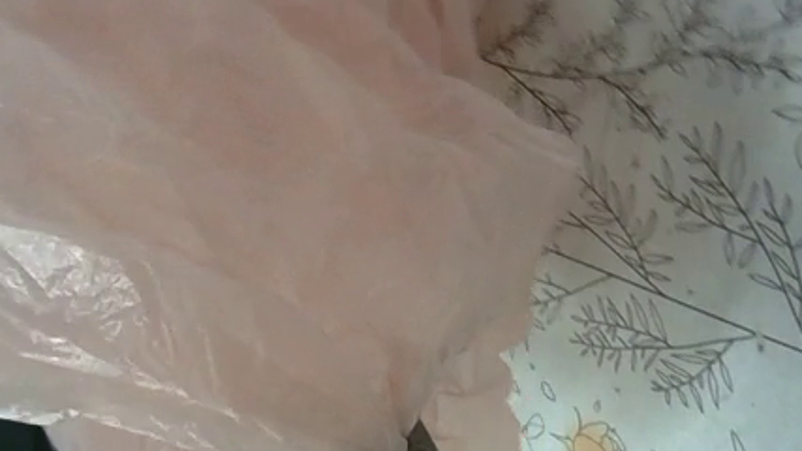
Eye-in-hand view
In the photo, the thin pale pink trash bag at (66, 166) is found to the left of the gripper.
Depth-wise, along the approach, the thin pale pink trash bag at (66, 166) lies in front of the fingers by 2.0 cm.
